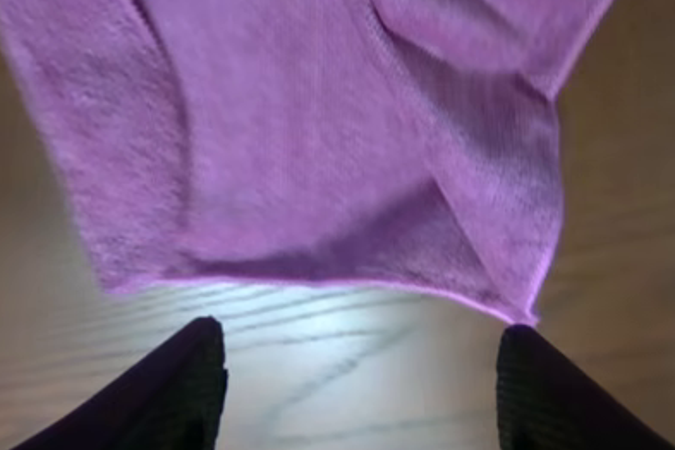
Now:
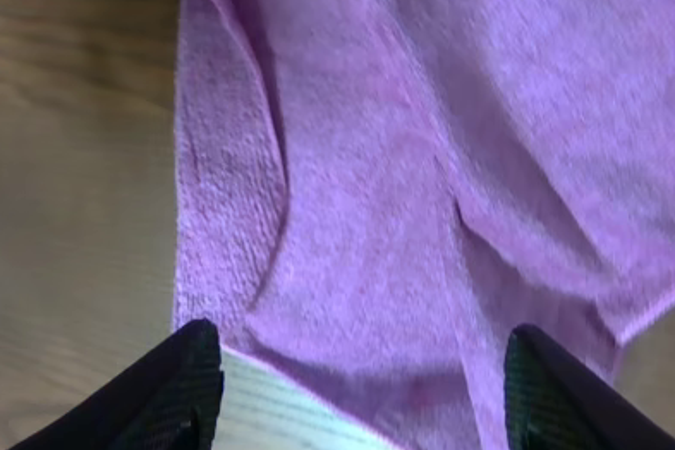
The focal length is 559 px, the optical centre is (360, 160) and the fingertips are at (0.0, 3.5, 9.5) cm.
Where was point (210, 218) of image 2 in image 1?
[98, 138]
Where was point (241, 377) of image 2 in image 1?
[195, 307]
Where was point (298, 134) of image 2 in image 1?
[166, 8]
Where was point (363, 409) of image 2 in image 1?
[340, 269]
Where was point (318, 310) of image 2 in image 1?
[255, 195]
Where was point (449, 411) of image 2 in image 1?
[424, 228]
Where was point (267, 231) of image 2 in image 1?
[170, 128]
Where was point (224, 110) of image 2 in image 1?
[69, 6]
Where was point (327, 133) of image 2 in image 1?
out of view
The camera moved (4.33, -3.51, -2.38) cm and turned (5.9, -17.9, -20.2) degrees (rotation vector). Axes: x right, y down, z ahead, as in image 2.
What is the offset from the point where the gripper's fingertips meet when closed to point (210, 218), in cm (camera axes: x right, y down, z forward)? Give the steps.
Same point in image 1: (98, 138)
Lens distortion: small
Without the rotation = (98, 138) rotated by (-5.9, 17.9, 20.2) degrees = (298, 142)
Parallax in x = 298 - 210 = 88 px
Pixels from centre = 298 - 360 = -62 px
Depth = (focal length × move right - pixels from centre × move ahead) / parallax = (559 × 4.33 - (-62) × (-2.38)) / 88 = (2420.47 - 147.56) / 88 = 2272.91 / 88 = 25.8 cm
Right of the camera = (x - centre x) × depth / focal length = (210 - 360) × 25.8 / 559 = -6.9 cm
Down from the camera = (y - centre y) × depth / focal length = (218 - 160) × 25.8 / 559 = 2.7 cm
From the fingertips = (right, down, depth) - fingertips = (-6.9, 2.7, 25.8) - (0.0, 3.5, 9.5) = (-6.9, -0.8, 16.3) cm
If I closed now, would that point be between the fingertips? no
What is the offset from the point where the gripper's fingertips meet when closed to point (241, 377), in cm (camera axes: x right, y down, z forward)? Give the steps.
Same point in image 1: (195, 307)
Lens distortion: small
Without the rotation = (195, 307) rotated by (-5.9, 17.9, 20.2) degrees = (320, 325)
Parallax in x = 320 - 241 = 79 px
Pixels from centre = 320 - 360 = -40 px
Depth = (focal length × move right - pixels from centre × move ahead) / parallax = (559 × 4.33 - (-40) × (-2.38)) / 79 = (2420.47 - 95.2) / 79 = 2325.27 / 79 = 29.4 cm
Right of the camera = (x - centre x) × depth / focal length = (241 - 360) × 29.4 / 559 = -6.3 cm
Down from the camera = (y - centre y) × depth / focal length = (377 - 160) × 29.4 / 559 = 11.4 cm
From the fingertips = (right, down, depth) - fingertips = (-6.3, 11.4, 29.4) - (0.0, 3.5, 9.5) = (-6.3, 7.9, 19.9) cm
If I closed now, would that point be between the fingertips? no
